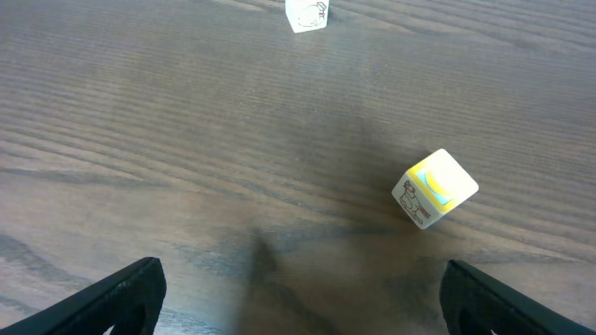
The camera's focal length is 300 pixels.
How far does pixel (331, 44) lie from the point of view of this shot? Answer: Around 25.6 centimetres.
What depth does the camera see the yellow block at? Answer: It's roughly 16.2 centimetres from the lens.
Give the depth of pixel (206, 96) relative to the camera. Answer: Maybe 22.9 centimetres.
